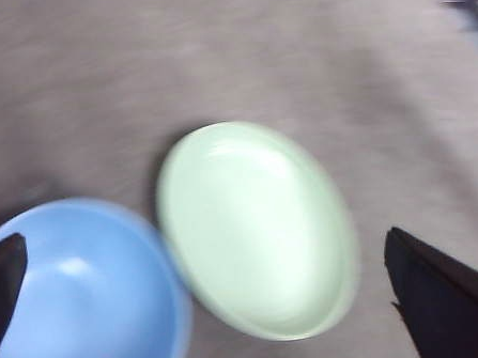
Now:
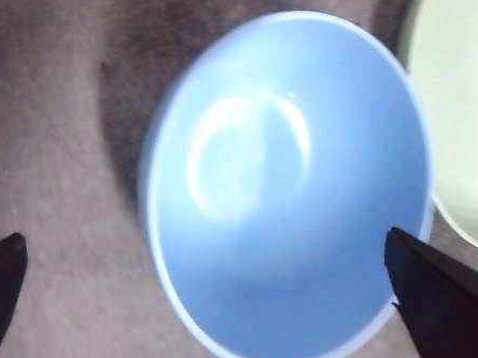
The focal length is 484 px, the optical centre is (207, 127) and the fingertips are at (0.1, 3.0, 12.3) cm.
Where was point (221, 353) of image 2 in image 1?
out of view
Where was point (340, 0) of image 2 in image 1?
[113, 197]
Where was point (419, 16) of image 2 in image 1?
[166, 199]
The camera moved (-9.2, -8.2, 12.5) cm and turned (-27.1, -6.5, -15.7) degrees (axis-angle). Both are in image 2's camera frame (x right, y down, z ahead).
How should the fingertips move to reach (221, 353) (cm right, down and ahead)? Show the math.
Match in image 1: out of view, so can't triangulate
Depth by eye ≈ 16.7 cm
Right of the camera = (x − centre x) × depth / focal length = (221 − 207) × 16.7 / 484 = 0.5 cm
Down from the camera = (y − centre y) × depth / focal length = (353 − 127) × 16.7 / 484 = 7.8 cm
From the fingertips = (right, down, depth) − fingertips = (0.5, 7.8, 16.7) − (0.1, 3.0, 12.3) = (0.4, 4.8, 4.4) cm
Between the fingers? no
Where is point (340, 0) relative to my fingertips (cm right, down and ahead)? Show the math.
Match in image 1: (113, 197)
Lens distortion: small
Without the rotation = (113, 197) rotated by (27.1, 6.5, 15.7) degrees = (182, -57)
Parallax in x = 182 − 340 = -158 px
Pixels from centre = 182 − 207 = -25 px
Depth = (focal length × move right − pixels from centre × move ahead) / parallax = (484 × (-9.2) − (-25) × 12.5) / (-158) = (-4452.8 − (-312.5)) / (-158) = -4140.3 / (-158) = 26.2 cm
Right of the camera = (x − centre x) × depth / focal length = (340 − 207) × 26.2 / 484 = 7.2 cm
Down from the camera = (y − centre y) × depth / focal length = (0 − 127) × 26.2 / 484 = -6.9 cm
From the fingertips = (right, down, depth) − fingertips = (7.2, -6.9, 26.2) − (0.1, 3.0, 12.3) = (7.1, -9.9, 13.9) cm
Between the fingers? no
